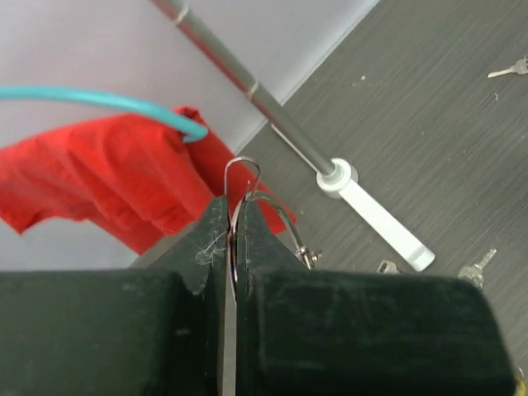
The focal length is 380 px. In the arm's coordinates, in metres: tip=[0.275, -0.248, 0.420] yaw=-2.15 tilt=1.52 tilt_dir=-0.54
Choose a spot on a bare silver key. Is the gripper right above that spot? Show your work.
Bare silver key: pixel (472, 273)
Spot straight below the gripper: (449, 354)
Gap right in the image ≈ 0.048 m
Gap up in the image ≈ 0.079 m
Image right, in the arm's axes = (cos(yaw), sin(yaw)) = (cos(-2.15), sin(-2.15)) = (-0.547, -0.837)
Image up, in the arm's axes = (-sin(yaw), cos(yaw)) = (0.837, -0.547)
Move = gap right · image right + gap up · image up = 0.048 · (-0.547, -0.837) + 0.079 · (0.837, -0.547) = (0.040, -0.083) m
Goal = tip + move = (0.275, -0.248) + (0.040, -0.083) = (0.315, -0.331) m
Distance to move = √(0.040² + (-0.083)²) = 0.092 m
Lined up (within 0.02 m)? 0.092 ≥ 0.02, so no
